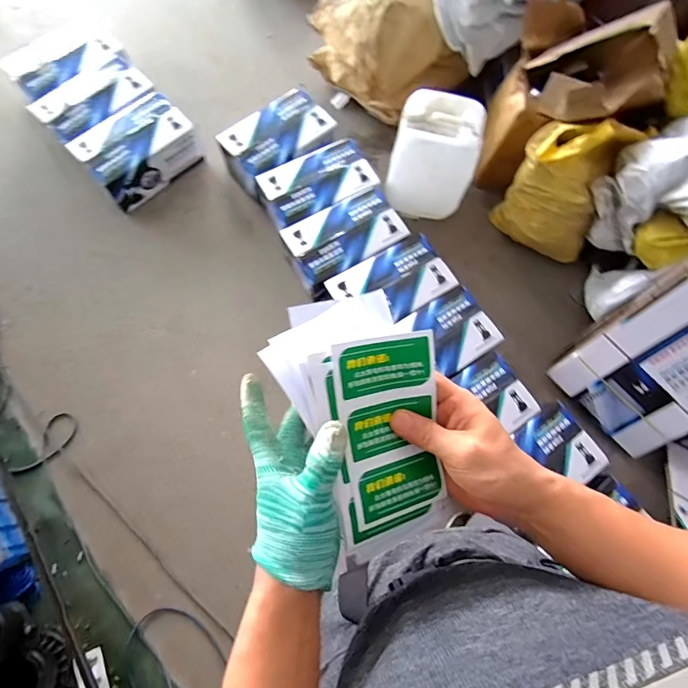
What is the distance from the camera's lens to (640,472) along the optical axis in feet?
4.521

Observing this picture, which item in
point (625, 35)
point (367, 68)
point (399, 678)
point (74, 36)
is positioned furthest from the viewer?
point (74, 36)

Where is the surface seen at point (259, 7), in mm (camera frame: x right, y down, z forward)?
(-392, -1550, 1925)

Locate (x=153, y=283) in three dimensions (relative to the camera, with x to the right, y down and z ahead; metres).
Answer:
(-0.713, -0.227, 1.559)

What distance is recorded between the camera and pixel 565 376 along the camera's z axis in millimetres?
1430

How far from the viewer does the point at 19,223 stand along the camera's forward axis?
5.257 feet

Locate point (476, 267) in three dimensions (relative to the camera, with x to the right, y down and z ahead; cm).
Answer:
(49.6, -28.7, 156.3)

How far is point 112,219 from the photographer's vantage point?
1.626 meters

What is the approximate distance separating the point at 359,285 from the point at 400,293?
0.139 m

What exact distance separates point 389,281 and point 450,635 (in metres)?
1.180

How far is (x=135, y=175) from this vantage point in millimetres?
1486

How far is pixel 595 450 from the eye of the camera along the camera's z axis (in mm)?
1255

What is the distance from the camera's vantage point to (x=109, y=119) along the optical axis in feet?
5.082

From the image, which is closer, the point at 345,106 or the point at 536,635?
the point at 536,635

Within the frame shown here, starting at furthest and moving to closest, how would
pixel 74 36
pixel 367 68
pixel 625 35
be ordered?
pixel 74 36, pixel 367 68, pixel 625 35

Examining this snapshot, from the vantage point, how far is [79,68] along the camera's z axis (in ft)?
5.253

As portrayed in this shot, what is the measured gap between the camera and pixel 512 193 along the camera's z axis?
1.486 m

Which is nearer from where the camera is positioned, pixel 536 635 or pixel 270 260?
pixel 536 635

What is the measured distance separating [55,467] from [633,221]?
197.5cm

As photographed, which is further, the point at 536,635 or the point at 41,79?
the point at 41,79

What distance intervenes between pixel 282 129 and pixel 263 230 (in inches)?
14.33

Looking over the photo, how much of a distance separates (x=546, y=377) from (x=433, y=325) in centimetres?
48.6

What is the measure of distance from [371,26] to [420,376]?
5.144 ft
